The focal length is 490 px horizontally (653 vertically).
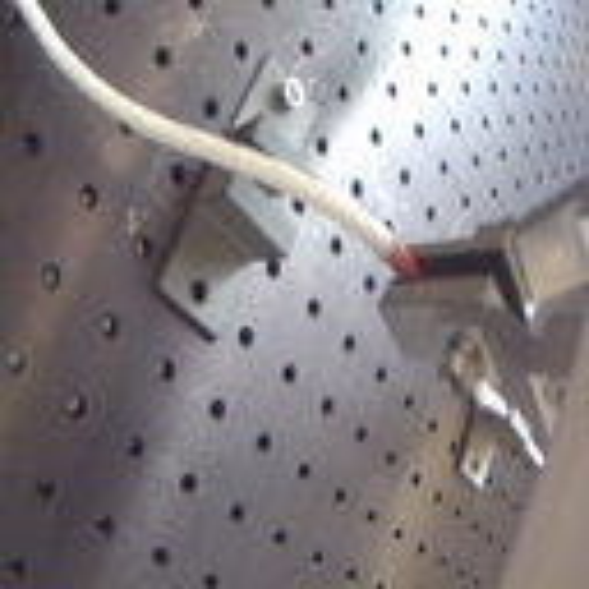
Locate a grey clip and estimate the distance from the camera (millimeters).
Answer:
(232, 204), 158 millimeters

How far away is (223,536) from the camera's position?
186mm

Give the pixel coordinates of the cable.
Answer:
(209, 140)

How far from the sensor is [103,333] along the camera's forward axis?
0.162 metres

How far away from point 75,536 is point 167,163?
107 millimetres

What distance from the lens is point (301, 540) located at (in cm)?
21.0

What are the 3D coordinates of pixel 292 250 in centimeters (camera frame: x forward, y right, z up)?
(20.4, -0.3, 1.5)

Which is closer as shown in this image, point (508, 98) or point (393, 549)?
point (393, 549)

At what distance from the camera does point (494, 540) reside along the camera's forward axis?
31.1 cm

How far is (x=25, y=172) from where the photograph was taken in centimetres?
14.0

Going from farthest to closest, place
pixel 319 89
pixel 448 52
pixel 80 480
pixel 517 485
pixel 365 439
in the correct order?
1. pixel 517 485
2. pixel 448 52
3. pixel 365 439
4. pixel 319 89
5. pixel 80 480

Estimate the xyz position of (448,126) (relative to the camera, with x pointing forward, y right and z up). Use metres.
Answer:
(0.266, 0.087, 0.075)

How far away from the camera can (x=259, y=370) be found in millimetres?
195

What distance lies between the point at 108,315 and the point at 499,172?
0.828ft

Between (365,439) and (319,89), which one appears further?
(365,439)

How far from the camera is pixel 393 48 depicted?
238mm

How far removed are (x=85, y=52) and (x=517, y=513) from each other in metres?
0.356

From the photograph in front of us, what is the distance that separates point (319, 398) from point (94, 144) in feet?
0.406

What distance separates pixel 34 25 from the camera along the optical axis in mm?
132
